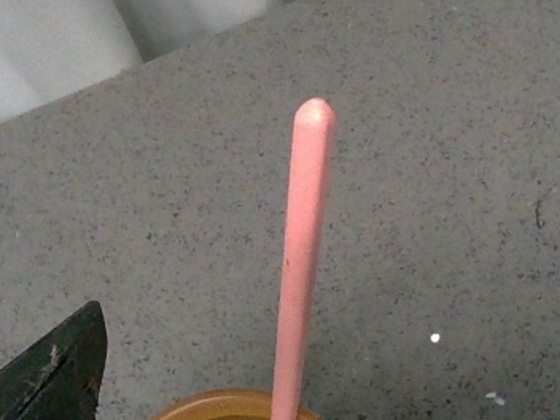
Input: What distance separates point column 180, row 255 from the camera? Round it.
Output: 36 cm
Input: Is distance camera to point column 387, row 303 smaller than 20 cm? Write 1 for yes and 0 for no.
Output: 0
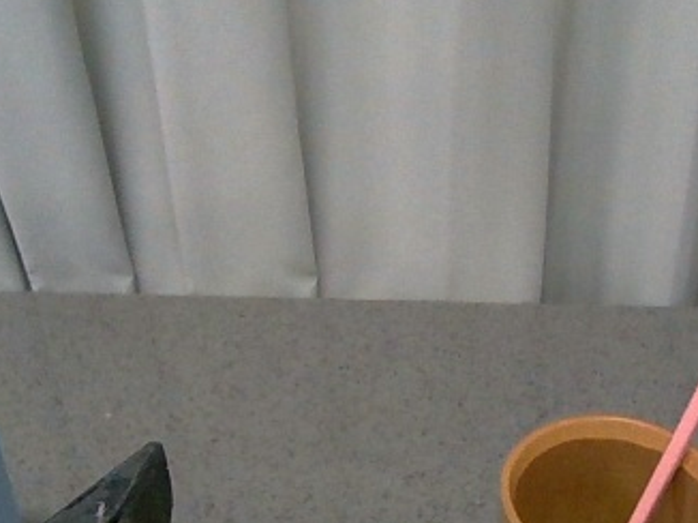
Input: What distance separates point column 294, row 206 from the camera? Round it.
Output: 62 cm
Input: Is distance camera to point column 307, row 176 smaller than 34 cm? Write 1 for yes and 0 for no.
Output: 0
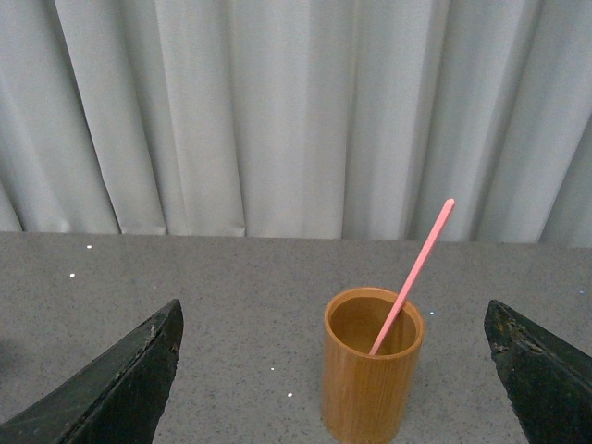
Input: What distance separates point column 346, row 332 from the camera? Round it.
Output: 35 cm
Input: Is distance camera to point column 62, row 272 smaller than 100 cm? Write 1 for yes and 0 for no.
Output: 1
